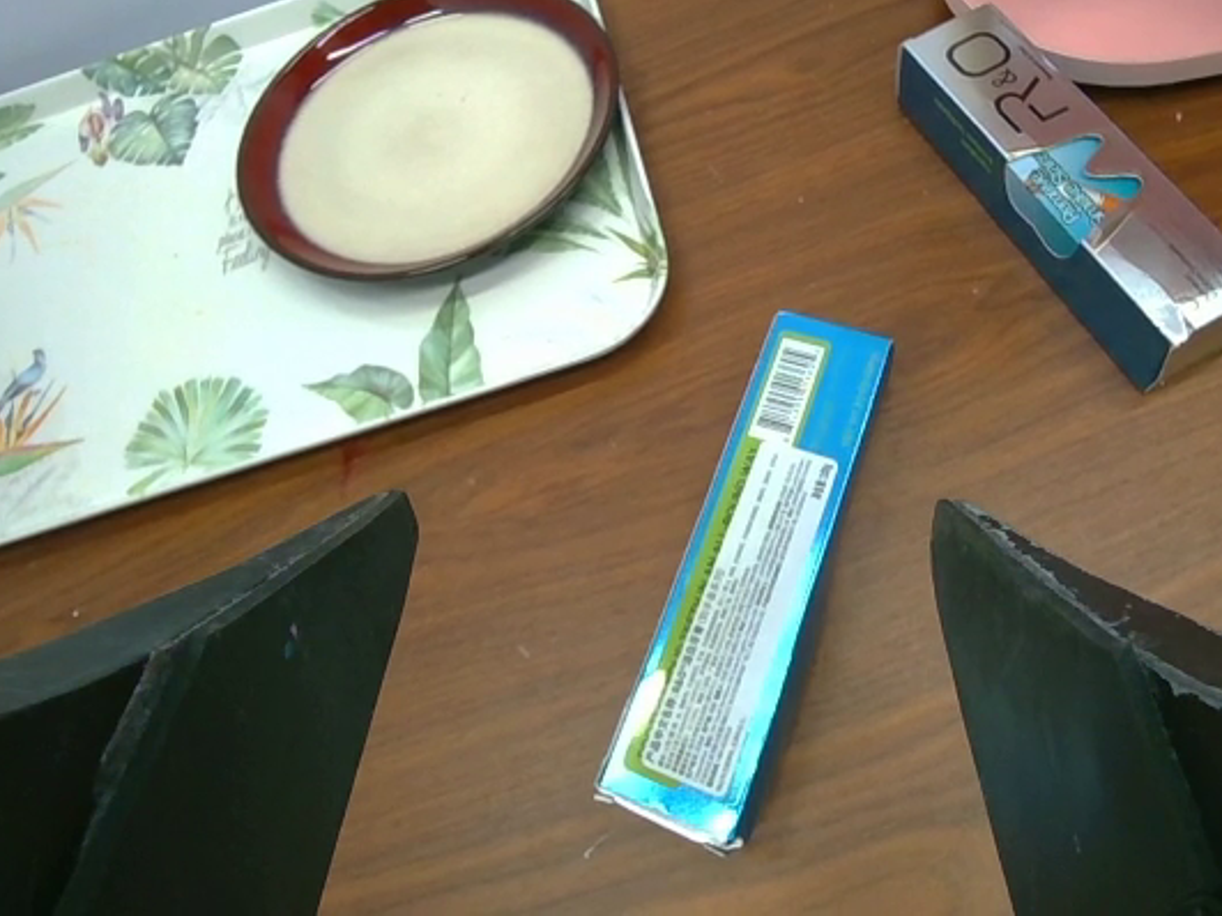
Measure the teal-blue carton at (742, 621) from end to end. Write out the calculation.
Physical size: about 18.6 cm
Endpoints: (665, 827), (854, 330)
Size in pixels = sqrt((854 - 665)^2 + (827 - 330)^2) = 532 px
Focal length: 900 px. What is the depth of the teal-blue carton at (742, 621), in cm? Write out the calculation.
Depth = focal length * physical size / size in pixels = 900 * 18.6 / 532 = 31.5 cm
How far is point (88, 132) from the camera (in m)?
0.534
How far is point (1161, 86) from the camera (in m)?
0.425
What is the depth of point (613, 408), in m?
0.396
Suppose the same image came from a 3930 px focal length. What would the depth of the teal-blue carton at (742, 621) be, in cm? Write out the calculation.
Depth = focal length * physical size / size in pixels = 3930 * 18.6 / 532 = 137.4 cm
